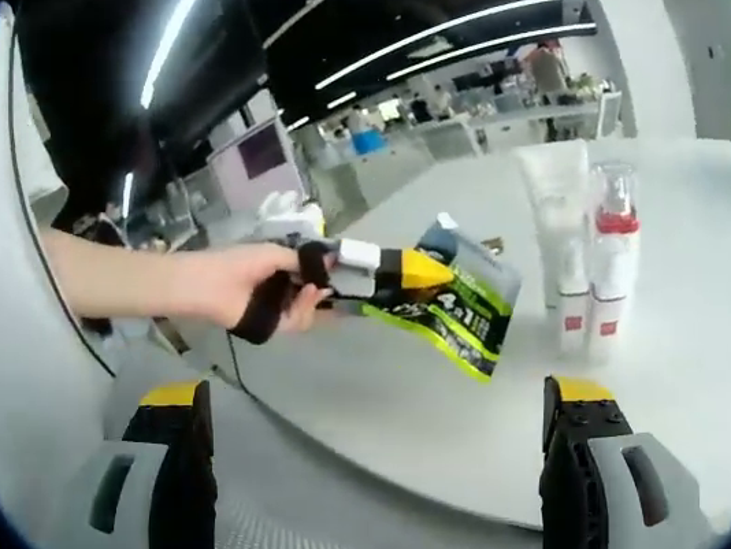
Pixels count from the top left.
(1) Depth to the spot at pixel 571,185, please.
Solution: 17.6 cm
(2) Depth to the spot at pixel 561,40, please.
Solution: 255.3 cm
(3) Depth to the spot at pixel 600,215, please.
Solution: 16.6 cm
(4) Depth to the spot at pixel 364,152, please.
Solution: 296.9 cm
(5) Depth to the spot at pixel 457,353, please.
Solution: 20.3 cm
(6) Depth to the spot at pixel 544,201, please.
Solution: 19.6 cm
